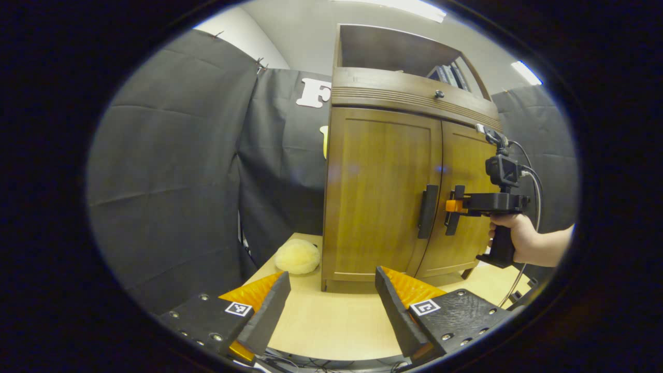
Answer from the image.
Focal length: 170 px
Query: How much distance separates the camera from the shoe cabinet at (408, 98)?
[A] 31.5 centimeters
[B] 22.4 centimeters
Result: A
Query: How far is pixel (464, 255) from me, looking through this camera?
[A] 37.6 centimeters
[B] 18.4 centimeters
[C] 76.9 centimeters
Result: A
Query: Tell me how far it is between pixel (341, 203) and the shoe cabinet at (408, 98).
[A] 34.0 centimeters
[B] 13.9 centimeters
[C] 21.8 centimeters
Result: A
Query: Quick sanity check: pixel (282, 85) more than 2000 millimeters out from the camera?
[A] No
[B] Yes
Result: A
